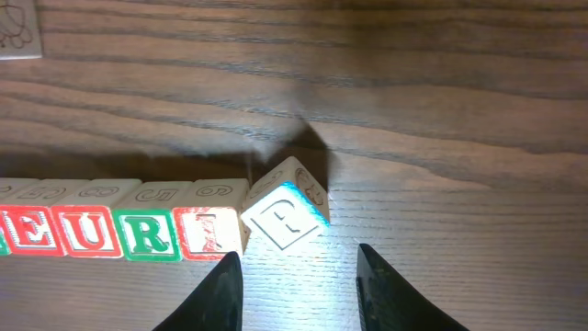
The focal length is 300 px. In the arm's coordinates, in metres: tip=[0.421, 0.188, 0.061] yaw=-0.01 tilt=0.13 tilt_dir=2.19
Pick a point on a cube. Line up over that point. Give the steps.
Cube: at (287, 202)
Where the gripper would land: (297, 215)
Gap right in the picture ≈ -0.004 m
Gap up in the picture ≈ 0.007 m
Picture right, in the arm's axes = (cos(yaw), sin(yaw)) = (cos(-0.01), sin(-0.01)) = (1.000, -0.010)
Picture up, in the arm's axes = (-sin(yaw), cos(yaw)) = (0.010, 1.000)
Move = gap right × picture right + gap up × picture up = -0.004 × (1.000, -0.010) + 0.007 × (0.010, 1.000) = (-0.004, 0.007) m
Goal = tip + move = (0.421, 0.188) + (-0.004, 0.007) = (0.417, 0.195) m
Length of the move = √((-0.004)² + 0.007²) = 0.008 m
Lined up before moving (within 0.02 m)? 0.008 < 0.02, so yes
